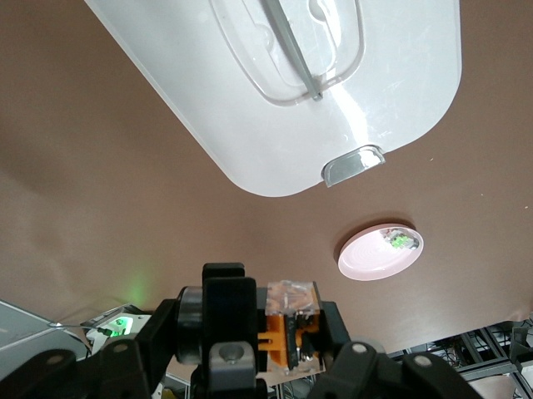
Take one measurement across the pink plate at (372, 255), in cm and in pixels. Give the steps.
Physical span ≈ 18.1 cm
Opposite edges: (338, 263), (422, 239)
Span in the image = √((422 - 338)² + (263 - 239)²) = 87 px
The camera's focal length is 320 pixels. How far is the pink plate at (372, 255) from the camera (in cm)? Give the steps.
Depth = focal length · physical span / span in the image = 320 · 18.1 / 87 = 66.6 cm
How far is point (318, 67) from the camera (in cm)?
25.8
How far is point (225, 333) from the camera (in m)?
0.12
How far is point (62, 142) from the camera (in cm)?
44.4
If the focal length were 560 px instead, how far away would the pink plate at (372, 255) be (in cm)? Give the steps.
Depth = focal length · physical span / span in the image = 560 · 18.1 / 87 = 116.5 cm
